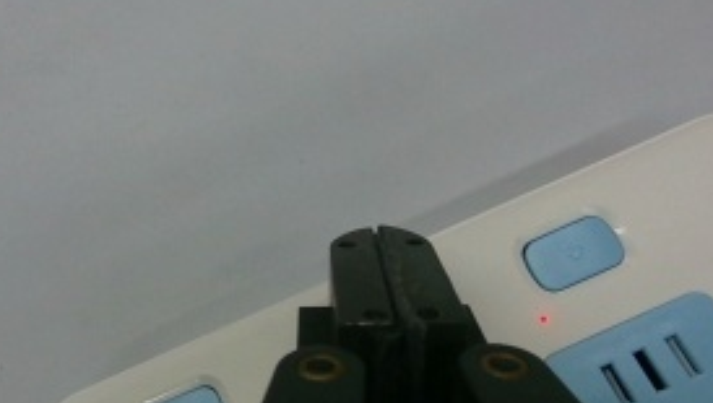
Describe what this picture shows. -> A closed black gripper is positioned over a white power strip with blue buttons and a blue socket panel, resting on a plain grey surface.
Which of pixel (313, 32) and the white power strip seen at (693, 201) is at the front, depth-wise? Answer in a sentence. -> The white power strip seen at (693, 201) is closer.
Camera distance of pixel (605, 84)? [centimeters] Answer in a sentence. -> It's roughly 16.4 cm from the lens.
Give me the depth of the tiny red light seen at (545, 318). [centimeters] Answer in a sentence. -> It's about 10.7 cm away.
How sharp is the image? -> It is somewhat soft and grainy, with little fine detail.
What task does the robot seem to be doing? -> Possibly pressing a power strip button
